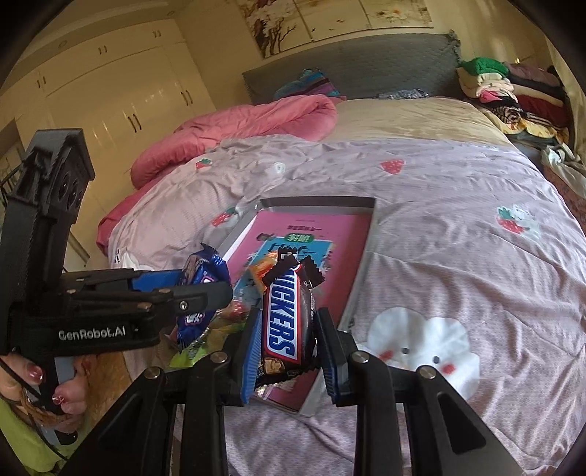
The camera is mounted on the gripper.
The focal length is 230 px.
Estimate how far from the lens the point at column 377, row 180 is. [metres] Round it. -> 0.41 m
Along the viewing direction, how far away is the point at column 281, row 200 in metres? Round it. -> 0.41 m
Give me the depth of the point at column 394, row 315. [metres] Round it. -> 0.21 m
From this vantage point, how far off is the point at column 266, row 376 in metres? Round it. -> 0.10 m
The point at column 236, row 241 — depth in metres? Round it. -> 0.39 m
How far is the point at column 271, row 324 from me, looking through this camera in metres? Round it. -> 0.11 m
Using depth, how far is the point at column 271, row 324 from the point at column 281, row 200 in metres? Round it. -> 0.33 m
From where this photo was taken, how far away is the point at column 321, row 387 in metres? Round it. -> 0.18 m
